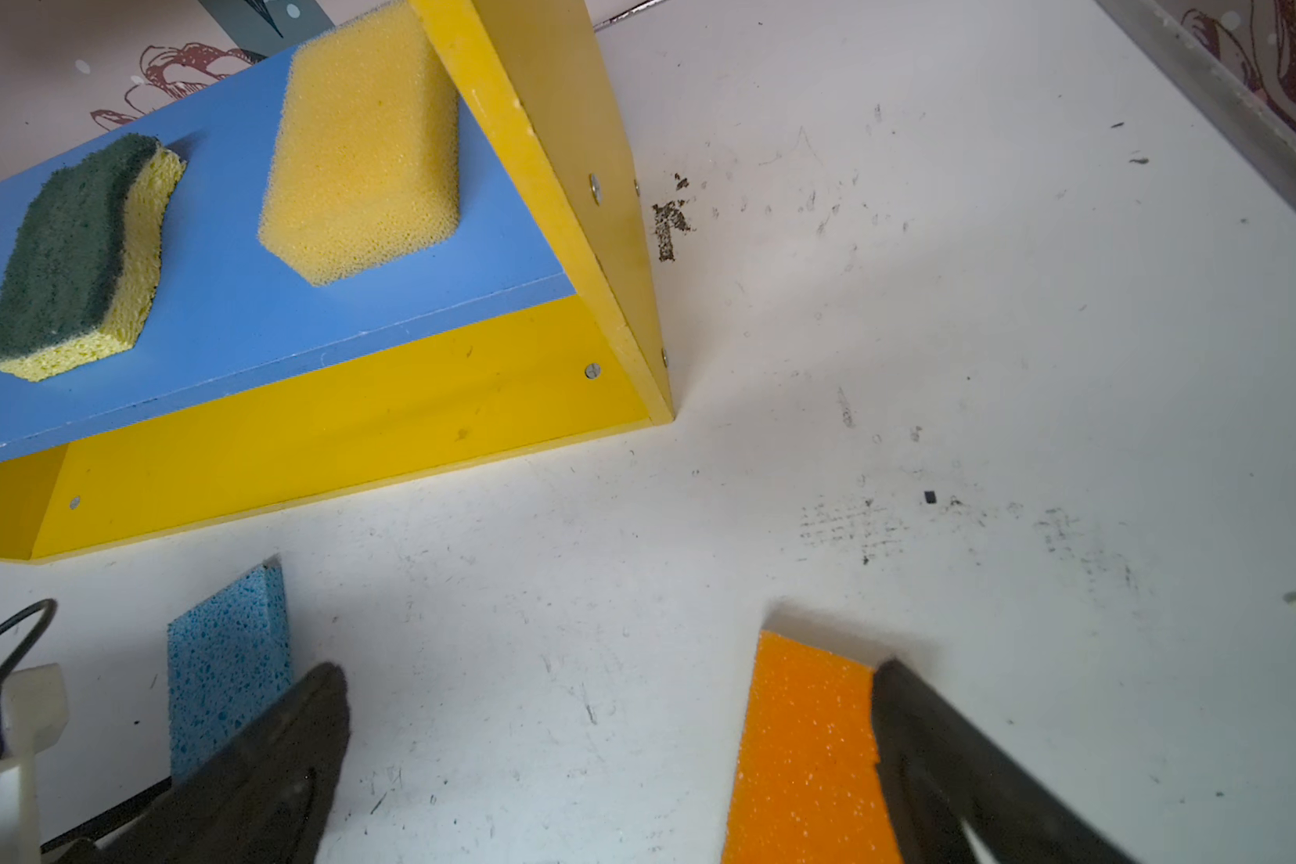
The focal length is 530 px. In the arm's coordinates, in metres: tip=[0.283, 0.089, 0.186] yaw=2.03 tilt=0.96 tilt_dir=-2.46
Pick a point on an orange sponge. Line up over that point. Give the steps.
Orange sponge: pixel (808, 810)
Spot straight below the gripper: (719, 679)
Offset right in the picture ≈ 0.032 m
Offset up in the picture ≈ -0.041 m
Picture right, in the arm's axes = (cos(yaw), sin(yaw)) = (cos(2.03), sin(2.03)) = (-0.443, 0.896)
Picture up, in the arm's axes = (-sin(yaw), cos(yaw)) = (-0.896, -0.443)
Move = offset right × picture right + offset up × picture up = 0.032 × (-0.443, 0.896) + (-0.041) × (-0.896, -0.443) = (0.023, 0.047) m
Target = tip + move = (0.283, 0.089) + (0.023, 0.047) = (0.306, 0.136) m
Length of the move = √(0.023² + 0.047²) = 0.052 m
Lined up before moving (within 0.02 m)? 0.052 ≥ 0.02, so no
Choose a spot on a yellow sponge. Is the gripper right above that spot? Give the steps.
Yellow sponge: pixel (364, 190)
Spot straight below the gripper: (719, 679)
Offset right in the picture ≈ -0.093 m
Offset up in the picture ≈ 0.142 m
Picture right, in the arm's axes = (cos(yaw), sin(yaw)) = (cos(2.03), sin(2.03)) = (-0.443, 0.896)
Picture up, in the arm's axes = (-sin(yaw), cos(yaw)) = (-0.896, -0.443)
Move = offset right × picture right + offset up × picture up = -0.093 × (-0.443, 0.896) + 0.142 × (-0.896, -0.443) = (-0.086, -0.146) m
Target = tip + move = (0.283, 0.089) + (-0.086, -0.146) = (0.197, -0.057) m
Length of the move = √((-0.086)² + (-0.146)²) = 0.169 m
Lined up (within 0.02 m)? 0.169 ≥ 0.02, so no
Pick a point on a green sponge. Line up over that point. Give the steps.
Green sponge: pixel (72, 301)
Spot straight below the gripper: (719, 679)
Offset right in the picture ≈ -0.244 m
Offset up in the picture ≈ 0.131 m
Picture right, in the arm's axes = (cos(yaw), sin(yaw)) = (cos(2.03), sin(2.03)) = (-0.443, 0.896)
Picture up, in the arm's axes = (-sin(yaw), cos(yaw)) = (-0.896, -0.443)
Move = offset right × picture right + offset up × picture up = -0.244 × (-0.443, 0.896) + 0.131 × (-0.896, -0.443) = (-0.009, -0.277) m
Target = tip + move = (0.283, 0.089) + (-0.009, -0.277) = (0.274, -0.188) m
Length of the move = √((-0.009)² + (-0.277)²) = 0.277 m
Lined up before moving (within 0.02 m)? 0.277 ≥ 0.02, so no
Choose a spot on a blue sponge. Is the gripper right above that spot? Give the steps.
Blue sponge: pixel (228, 640)
Spot straight below the gripper: (719, 679)
Offset right in the picture ≈ -0.291 m
Offset up in the picture ≈ 0.014 m
Picture right, in the arm's axes = (cos(yaw), sin(yaw)) = (cos(2.03), sin(2.03)) = (-0.443, 0.896)
Picture up, in the arm's axes = (-sin(yaw), cos(yaw)) = (-0.896, -0.443)
Move = offset right × picture right + offset up × picture up = -0.291 × (-0.443, 0.896) + 0.014 × (-0.896, -0.443) = (0.116, -0.267) m
Target = tip + move = (0.283, 0.089) + (0.116, -0.267) = (0.399, -0.178) m
Length of the move = √(0.116² + (-0.267)²) = 0.291 m
Lined up (within 0.02 m)? 0.291 ≥ 0.02, so no
